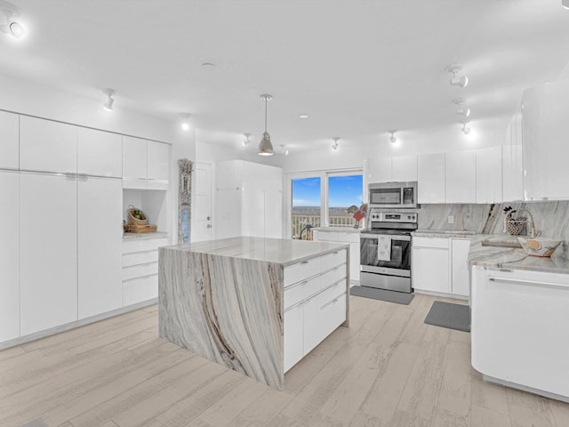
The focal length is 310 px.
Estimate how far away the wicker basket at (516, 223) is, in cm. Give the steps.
Edge pixels: (514, 210), (514, 235)
True size ~ 30.4 cm
Size in pixels = 235 - 210 = 25 px
Depth = focal length * true size / size in pixels = 310 * 30.4 / 25 = 377.0 cm
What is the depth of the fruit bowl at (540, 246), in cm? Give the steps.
Edge pixels: (518, 240), (561, 243)
True size ~ 34.7 cm
Size in pixels = sqrt((561 - 518)**2 + (243 - 240)**2) = 43 px
Depth = focal length * true size / size in pixels = 310 * 34.7 / 43 = 250.2 cm
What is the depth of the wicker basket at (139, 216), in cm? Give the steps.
Edge pixels: (127, 219), (147, 219)
True size ~ 27.9 cm
Size in pixels = 147 - 127 = 20 px
Depth = focal length * true size / size in pixels = 310 * 27.9 / 20 = 432.4 cm
